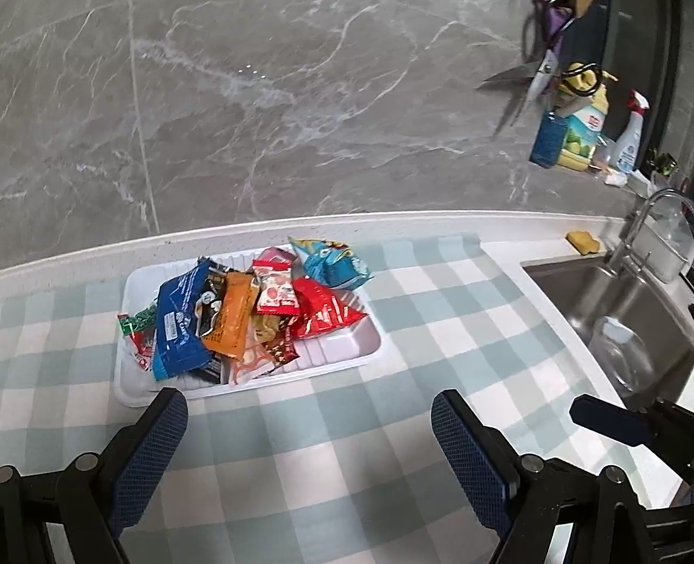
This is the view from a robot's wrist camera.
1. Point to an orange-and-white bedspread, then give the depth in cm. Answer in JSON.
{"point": null, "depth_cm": null}
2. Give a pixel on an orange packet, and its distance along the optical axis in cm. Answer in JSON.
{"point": [233, 318], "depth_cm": 34.2}
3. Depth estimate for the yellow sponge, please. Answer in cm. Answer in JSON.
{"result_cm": 84.8}
